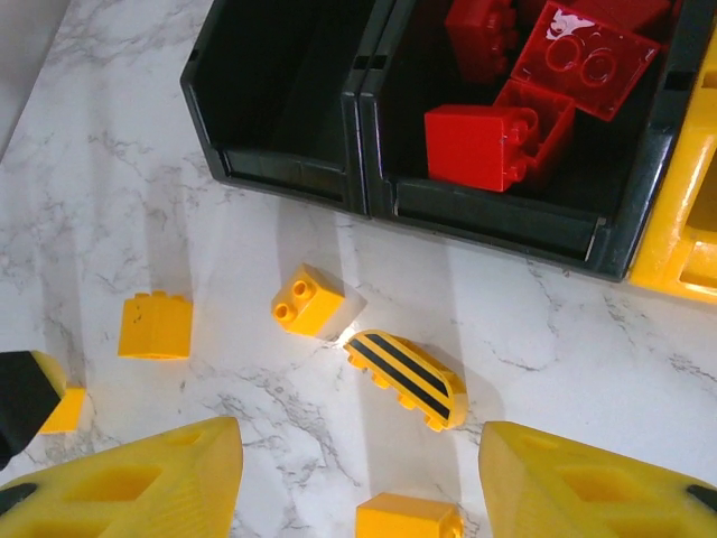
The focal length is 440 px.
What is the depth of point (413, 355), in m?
0.204
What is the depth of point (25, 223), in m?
0.430
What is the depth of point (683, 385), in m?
0.185
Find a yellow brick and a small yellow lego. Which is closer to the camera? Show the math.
Yellow brick: at (409, 518), depth ≈ 18.9 cm
Small yellow lego: at (307, 299), depth ≈ 23.9 cm
Depths: 18.9 < 23.9
Closer to the camera: yellow brick
